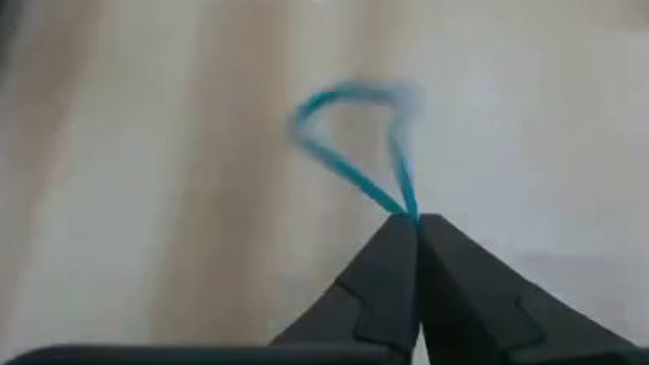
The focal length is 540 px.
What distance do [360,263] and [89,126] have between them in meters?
0.10

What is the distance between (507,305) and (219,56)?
0.368ft

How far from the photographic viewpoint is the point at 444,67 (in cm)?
15.3

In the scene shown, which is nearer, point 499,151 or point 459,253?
point 459,253

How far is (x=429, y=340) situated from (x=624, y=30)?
0.401 ft

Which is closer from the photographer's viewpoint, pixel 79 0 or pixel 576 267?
pixel 576 267

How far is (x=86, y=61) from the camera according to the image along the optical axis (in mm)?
152

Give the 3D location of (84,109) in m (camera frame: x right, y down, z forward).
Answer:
(-0.063, -0.020, 0.148)

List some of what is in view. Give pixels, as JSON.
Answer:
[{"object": "thin teal band", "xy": [353, 139]}]

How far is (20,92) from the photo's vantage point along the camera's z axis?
14.9cm

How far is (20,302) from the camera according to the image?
0.13 m

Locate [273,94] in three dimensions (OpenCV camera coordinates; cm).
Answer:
(-1.4, -2.4, 15.0)

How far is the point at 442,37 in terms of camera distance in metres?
0.16

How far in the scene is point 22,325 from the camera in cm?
13.3

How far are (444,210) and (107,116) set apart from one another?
3.63 inches

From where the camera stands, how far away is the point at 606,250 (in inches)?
5.45

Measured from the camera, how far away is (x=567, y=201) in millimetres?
142
